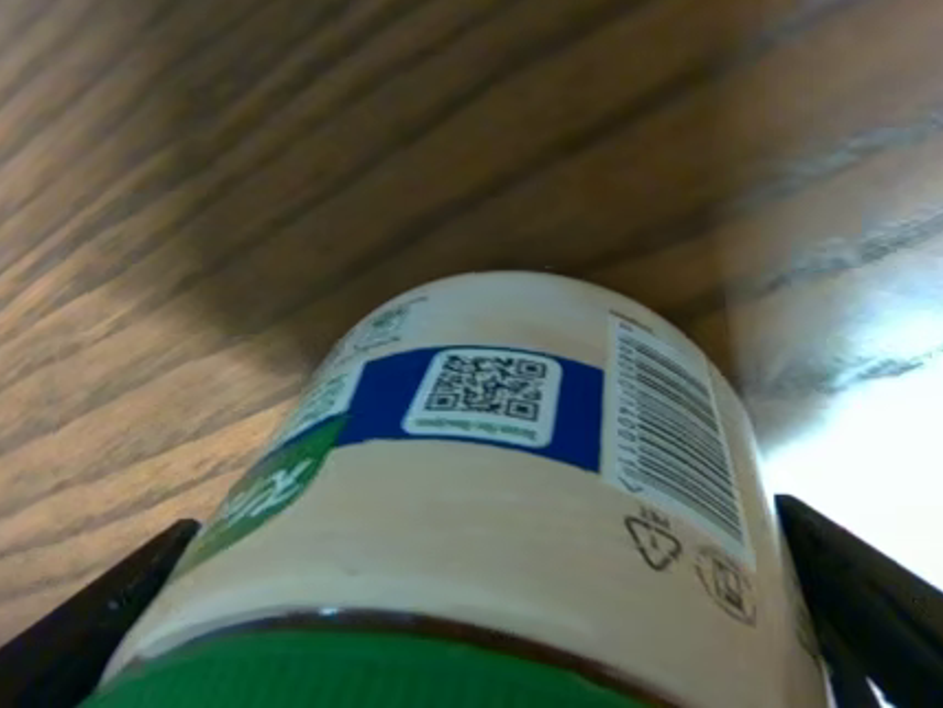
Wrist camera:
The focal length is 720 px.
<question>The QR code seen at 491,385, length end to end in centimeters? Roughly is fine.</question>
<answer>1cm</answer>
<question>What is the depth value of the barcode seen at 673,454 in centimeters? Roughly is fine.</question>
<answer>7cm</answer>
